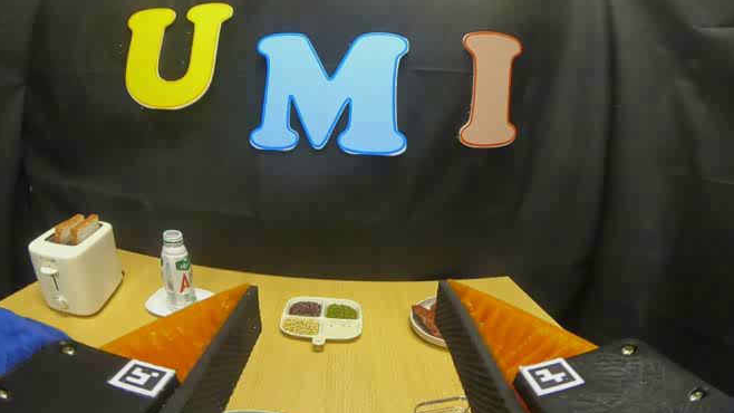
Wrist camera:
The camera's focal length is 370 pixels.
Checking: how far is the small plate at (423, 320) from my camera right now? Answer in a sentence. It's roughly 69.4 cm from the lens.
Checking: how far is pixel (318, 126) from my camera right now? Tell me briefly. Close to 81.6 cm.
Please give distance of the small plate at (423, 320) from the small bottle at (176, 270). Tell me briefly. Roughly 48.5 cm.
